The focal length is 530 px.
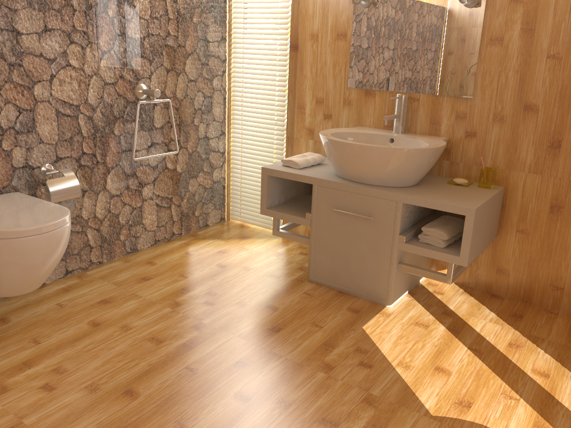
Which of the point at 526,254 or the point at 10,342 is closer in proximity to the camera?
the point at 10,342

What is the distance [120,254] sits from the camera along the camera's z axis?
3.01 meters

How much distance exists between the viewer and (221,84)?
341 centimetres

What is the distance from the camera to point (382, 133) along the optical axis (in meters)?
2.82

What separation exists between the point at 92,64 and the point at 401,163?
1571mm

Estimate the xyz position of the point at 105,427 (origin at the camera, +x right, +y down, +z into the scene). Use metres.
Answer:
(-0.58, 0.69, 1.72)

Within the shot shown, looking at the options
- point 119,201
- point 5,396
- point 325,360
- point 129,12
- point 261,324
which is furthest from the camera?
point 119,201

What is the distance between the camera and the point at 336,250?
2700 millimetres

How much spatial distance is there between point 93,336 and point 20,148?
909 millimetres

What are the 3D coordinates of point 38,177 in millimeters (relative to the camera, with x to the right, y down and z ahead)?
(-1157, -171, 2509)

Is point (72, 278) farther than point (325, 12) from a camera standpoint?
No

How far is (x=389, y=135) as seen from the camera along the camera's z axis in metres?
2.79

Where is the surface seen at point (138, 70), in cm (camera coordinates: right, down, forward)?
(-78, -77, 286)

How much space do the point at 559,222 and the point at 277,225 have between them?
4.62 ft

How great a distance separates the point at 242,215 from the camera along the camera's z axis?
12.1 feet

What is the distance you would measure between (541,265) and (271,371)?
1476mm

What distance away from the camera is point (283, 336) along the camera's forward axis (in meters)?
2.30

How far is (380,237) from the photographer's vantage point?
2540mm

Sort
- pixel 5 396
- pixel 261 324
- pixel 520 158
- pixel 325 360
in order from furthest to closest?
pixel 520 158, pixel 261 324, pixel 325 360, pixel 5 396

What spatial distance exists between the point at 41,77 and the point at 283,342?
1.60 meters

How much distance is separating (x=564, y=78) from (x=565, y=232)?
2.34 ft

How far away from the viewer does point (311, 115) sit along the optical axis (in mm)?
3184

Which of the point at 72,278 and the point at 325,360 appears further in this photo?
the point at 72,278
